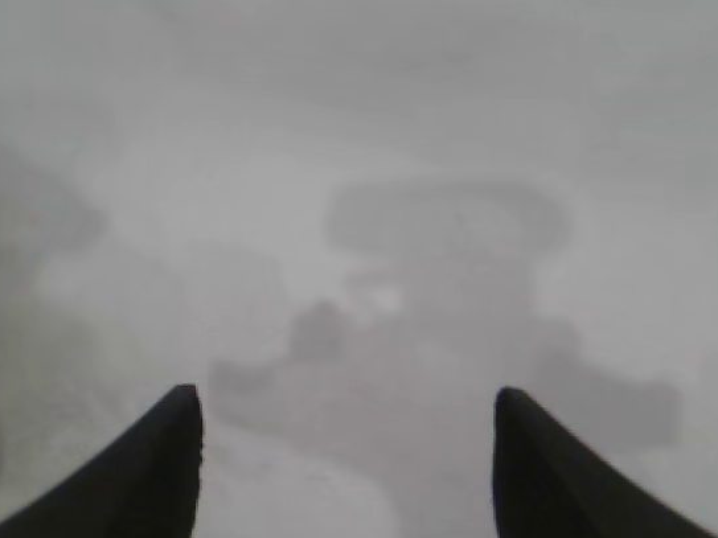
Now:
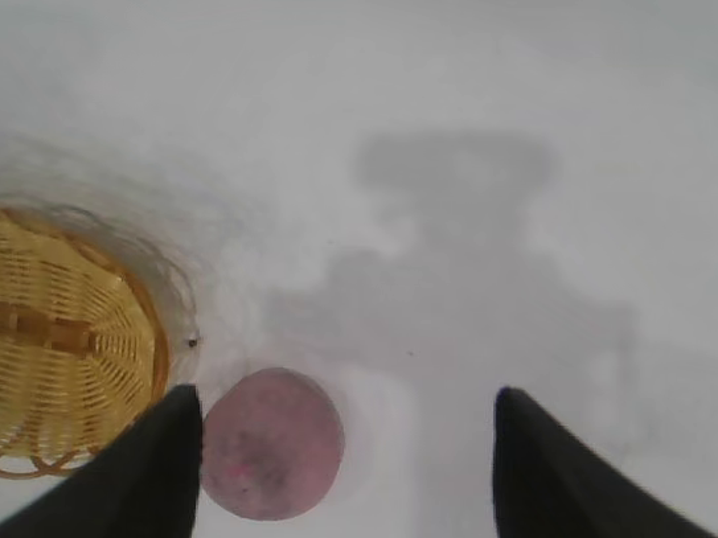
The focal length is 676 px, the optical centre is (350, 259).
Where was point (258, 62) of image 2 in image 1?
[161, 251]
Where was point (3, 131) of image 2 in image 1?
out of view
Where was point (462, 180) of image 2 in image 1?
[414, 379]
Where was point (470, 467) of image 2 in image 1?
out of view
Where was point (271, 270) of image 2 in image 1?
hidden
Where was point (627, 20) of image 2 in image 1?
[591, 176]
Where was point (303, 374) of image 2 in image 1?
out of view
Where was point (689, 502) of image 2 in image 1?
out of view
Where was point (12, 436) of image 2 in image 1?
out of view
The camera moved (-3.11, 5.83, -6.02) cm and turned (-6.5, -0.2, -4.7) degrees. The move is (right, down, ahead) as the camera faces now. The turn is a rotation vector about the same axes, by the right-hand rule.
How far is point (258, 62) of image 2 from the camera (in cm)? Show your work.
In image 1: (161, 251)
Lens distortion: small
Corrected for the turn = (161, 251) rotated by (6.5, 0.2, 4.7) degrees = (166, 158)
Disparity in y = 158 - 62 = 96 px
Pixels from centre = 158 - 259 = -101 px
Depth = (focal length * move down - pixels from centre * move ahead) / disparity = (676 * 5.83 - (-101) * (-6.02)) / 96 = (3941.08 - 608.02) / 96 = 3333.06 / 96 = 34.7 cm
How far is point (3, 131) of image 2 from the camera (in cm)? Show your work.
In image 1: out of view, so can't triangulate
Estimated depth: about 37.2 cm
